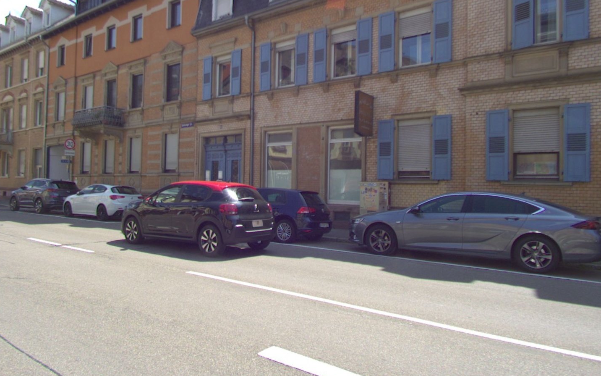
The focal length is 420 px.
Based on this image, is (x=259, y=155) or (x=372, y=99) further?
(x=259, y=155)

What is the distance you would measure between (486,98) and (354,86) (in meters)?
4.01

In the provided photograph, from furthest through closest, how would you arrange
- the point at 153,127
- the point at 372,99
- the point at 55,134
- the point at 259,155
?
the point at 55,134, the point at 153,127, the point at 259,155, the point at 372,99

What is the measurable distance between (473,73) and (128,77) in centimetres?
1676

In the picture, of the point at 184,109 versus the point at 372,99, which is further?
the point at 184,109

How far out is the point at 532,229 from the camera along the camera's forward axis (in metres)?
7.98

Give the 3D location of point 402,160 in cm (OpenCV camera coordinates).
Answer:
(313, -83, 1332)

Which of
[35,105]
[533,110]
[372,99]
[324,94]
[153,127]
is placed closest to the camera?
[533,110]

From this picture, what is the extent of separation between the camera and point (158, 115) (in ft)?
63.9

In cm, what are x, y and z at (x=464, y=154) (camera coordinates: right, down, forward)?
(454, -93, 1224)

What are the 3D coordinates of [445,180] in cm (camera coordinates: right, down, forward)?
(411, -23, 1251)

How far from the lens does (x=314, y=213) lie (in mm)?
11126

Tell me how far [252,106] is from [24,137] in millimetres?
21076

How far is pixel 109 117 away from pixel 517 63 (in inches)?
704

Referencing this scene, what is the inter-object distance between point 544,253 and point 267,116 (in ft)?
34.4

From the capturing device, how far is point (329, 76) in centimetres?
1460

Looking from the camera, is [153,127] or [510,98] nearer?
[510,98]

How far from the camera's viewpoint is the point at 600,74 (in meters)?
10.4

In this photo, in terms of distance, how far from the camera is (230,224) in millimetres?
7956

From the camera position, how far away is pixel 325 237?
12.2 meters

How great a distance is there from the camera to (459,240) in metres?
8.52

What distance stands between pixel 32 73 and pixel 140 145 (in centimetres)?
1361

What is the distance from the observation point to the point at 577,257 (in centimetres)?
769
